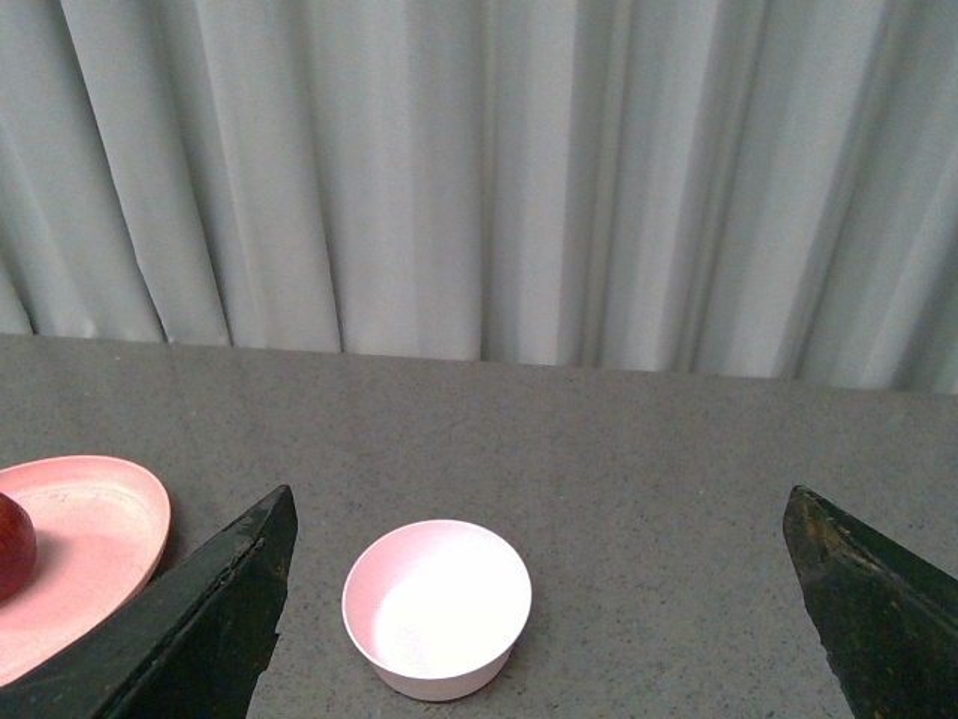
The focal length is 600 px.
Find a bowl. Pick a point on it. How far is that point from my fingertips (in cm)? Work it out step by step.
Where the fingertips would meet: pixel (526, 500), depth ≈ 10.0 cm
Bowl: pixel (437, 607), depth ≈ 42.4 cm
Forward = object depth - fingertip depth = 42.4 - 10.0 = 32.4 cm
Right of the fingertips ≈ -3.8 cm
Down from the fingertips ≈ 14.9 cm
Straight-line distance = √(forward² + right² + down²) = √(32.4² + (-3.8)² + 14.9²) = 35.9 cm
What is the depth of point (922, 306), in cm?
64.1
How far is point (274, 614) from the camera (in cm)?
9.1
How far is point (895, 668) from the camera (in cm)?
7.6
